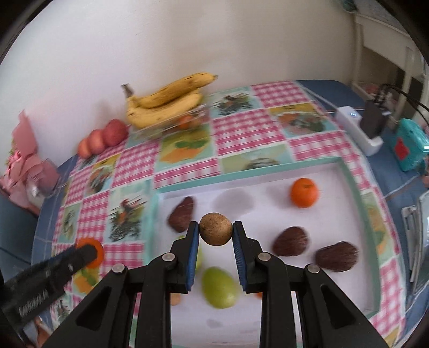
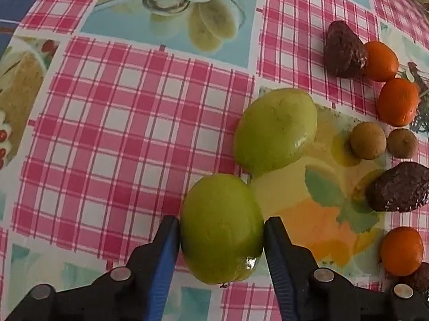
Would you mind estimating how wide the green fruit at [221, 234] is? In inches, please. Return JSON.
{"estimate_in": 1.4}
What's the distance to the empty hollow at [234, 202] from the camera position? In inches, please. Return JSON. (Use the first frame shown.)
{"estimate_in": 8.8}
